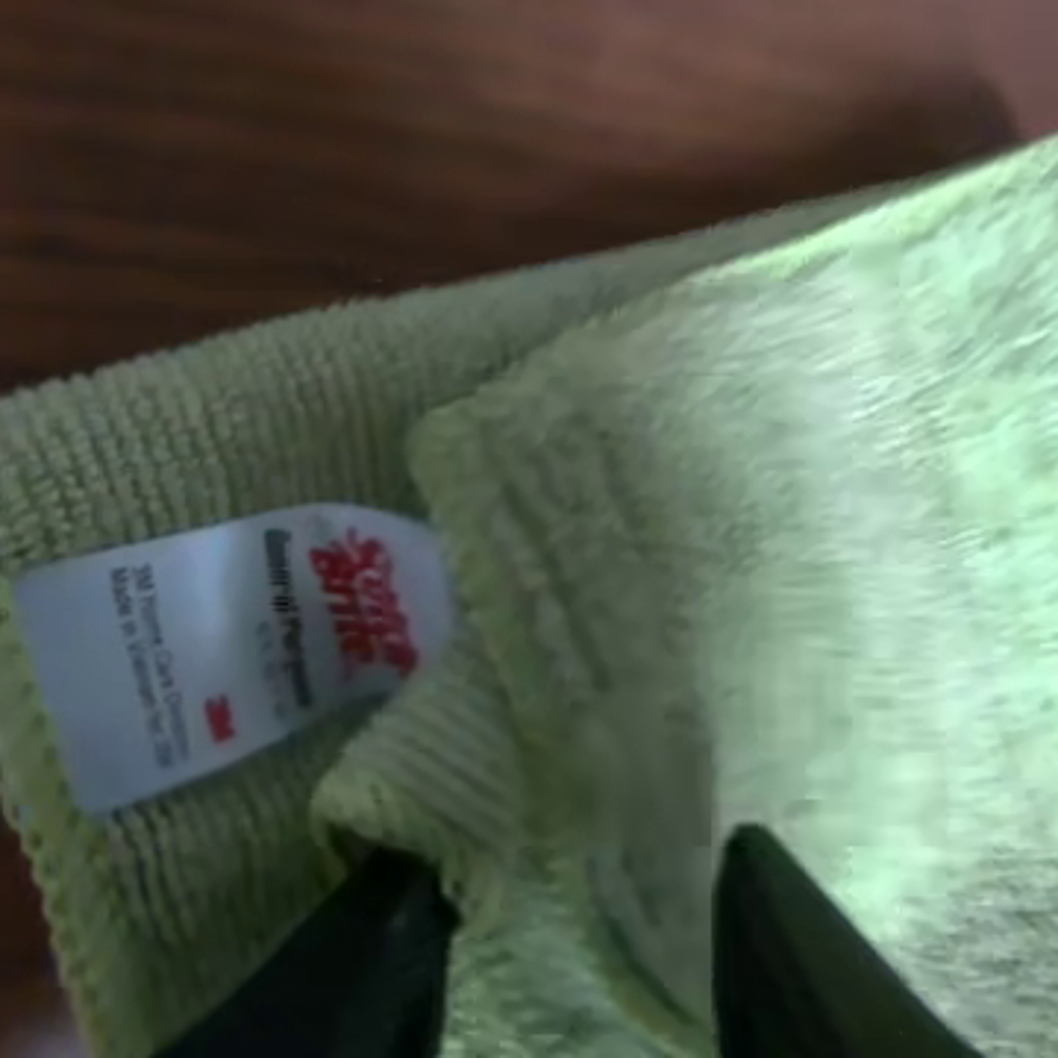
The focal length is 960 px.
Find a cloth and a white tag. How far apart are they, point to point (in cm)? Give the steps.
Cloth: at (821, 456), depth ~ 11.3 cm
White tag: at (207, 633), depth ~ 8.0 cm
Difference in the image plane ~ 6.2 cm
Depth difference = 11.3 - 8.0 = 3.3 cm
Distance = sqrt(difference in the image plane**2 + depth difference**2) = sqrt(6.2**2 + 3.3**2) = 7.0 cm
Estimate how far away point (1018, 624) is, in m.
0.125
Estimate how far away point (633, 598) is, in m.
0.100
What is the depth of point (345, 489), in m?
0.088
